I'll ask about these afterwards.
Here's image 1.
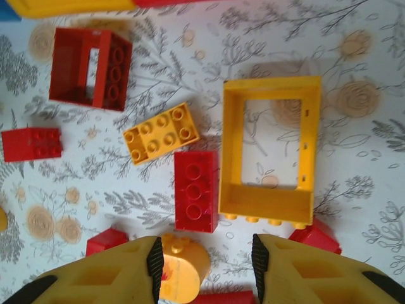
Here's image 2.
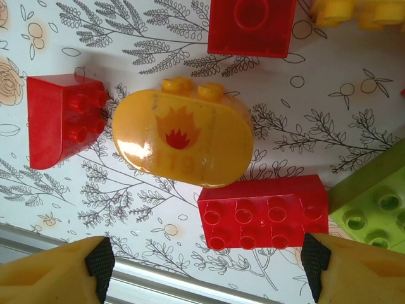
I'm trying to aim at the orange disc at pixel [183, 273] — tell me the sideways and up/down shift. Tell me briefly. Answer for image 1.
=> Just 0.017 m to the left and 0.095 m down.
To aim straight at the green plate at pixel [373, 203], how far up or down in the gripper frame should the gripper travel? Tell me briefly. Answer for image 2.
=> Roughly 0.003 m up.
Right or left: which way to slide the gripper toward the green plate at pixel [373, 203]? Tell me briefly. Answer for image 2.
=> Easy: right.
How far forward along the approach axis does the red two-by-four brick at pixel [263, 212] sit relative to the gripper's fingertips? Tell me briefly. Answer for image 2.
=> The red two-by-four brick at pixel [263, 212] is 0.030 m ahead.
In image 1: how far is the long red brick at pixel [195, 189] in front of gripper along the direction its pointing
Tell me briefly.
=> 0.095 m more.
